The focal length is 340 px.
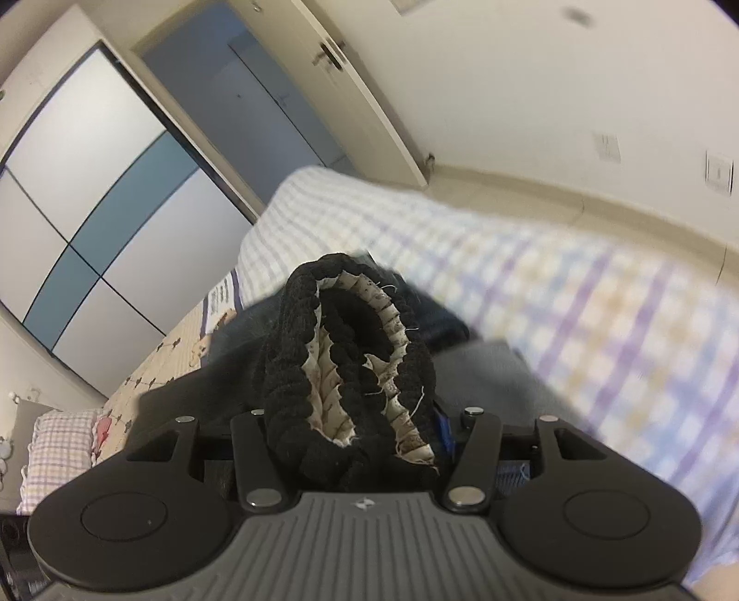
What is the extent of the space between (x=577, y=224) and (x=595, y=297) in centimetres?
97.1

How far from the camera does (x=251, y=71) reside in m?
2.739

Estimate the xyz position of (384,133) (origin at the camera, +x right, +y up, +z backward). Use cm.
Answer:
(11.0, 97.9, -168.9)

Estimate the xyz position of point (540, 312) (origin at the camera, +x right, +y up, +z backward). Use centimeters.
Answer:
(16.9, 0.1, -30.1)

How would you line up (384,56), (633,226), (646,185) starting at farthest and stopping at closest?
(384,56) → (633,226) → (646,185)

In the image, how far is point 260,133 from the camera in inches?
121.83

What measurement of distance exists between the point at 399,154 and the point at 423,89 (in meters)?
0.486

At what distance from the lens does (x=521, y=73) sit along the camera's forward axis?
0.825m

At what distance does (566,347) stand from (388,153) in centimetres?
186.4

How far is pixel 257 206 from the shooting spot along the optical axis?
1.918 metres

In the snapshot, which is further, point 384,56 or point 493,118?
point 384,56

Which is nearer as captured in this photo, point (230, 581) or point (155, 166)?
point (230, 581)

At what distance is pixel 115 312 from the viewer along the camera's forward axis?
1.700 meters

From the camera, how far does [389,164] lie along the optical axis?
1.964 m

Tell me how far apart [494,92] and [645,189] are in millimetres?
627

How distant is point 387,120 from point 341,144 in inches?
32.44

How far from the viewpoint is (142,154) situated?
1.401 m

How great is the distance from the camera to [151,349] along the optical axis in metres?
1.881

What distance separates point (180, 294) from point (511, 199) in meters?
1.815

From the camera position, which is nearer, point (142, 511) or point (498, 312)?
point (142, 511)

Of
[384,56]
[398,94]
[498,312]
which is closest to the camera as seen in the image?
[498,312]

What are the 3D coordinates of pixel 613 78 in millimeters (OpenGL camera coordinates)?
(653, 615, -558)

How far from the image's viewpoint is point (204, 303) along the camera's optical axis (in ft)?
4.499
